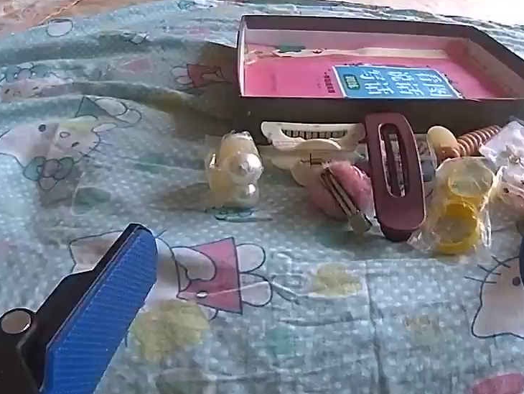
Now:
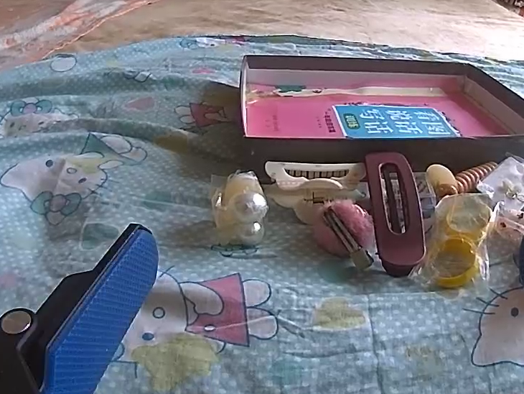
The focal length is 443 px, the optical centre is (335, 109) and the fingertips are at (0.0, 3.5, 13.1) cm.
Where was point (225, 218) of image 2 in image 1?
[219, 179]
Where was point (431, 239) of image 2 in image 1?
[432, 203]
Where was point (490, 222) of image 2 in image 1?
[493, 187]
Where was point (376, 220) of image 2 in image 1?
[375, 182]
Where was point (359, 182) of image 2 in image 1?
[358, 143]
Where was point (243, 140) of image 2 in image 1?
[240, 100]
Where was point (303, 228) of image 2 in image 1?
[301, 190]
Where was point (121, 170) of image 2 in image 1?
[115, 133]
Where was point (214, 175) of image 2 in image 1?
[209, 136]
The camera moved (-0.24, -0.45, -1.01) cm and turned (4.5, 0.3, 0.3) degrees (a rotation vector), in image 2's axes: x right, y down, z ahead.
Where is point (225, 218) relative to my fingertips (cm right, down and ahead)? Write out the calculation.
In image 1: (219, 179)
Lens distortion: too large to triangulate
Depth by eye ~ 26.5 cm
Right of the camera ~ -6.9 cm
Down from the camera ~ 6.8 cm
From the fingertips = (right, down, depth) - fingertips = (-6.9, 6.8, 26.5) - (0.0, 3.5, 13.1) = (-6.9, 3.3, 13.4) cm
Is that point where the fingertips would close? no
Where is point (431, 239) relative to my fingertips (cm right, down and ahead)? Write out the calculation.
In image 1: (432, 203)
Lens distortion: small
Corrected for the turn = (432, 203) rotated by (-4.5, -0.3, -0.3) degrees = (432, 239)
Shift in x = 432 - 431 = 1 px, too small to triangulate
Depth by eye ~ 28.9 cm
Right of the camera ~ 6.6 cm
Down from the camera ~ 8.9 cm
From the fingertips = (right, down, depth) - fingertips = (6.6, 8.9, 28.9) - (0.0, 3.5, 13.1) = (6.6, 5.4, 15.8) cm
Is that point where the fingertips would close? no
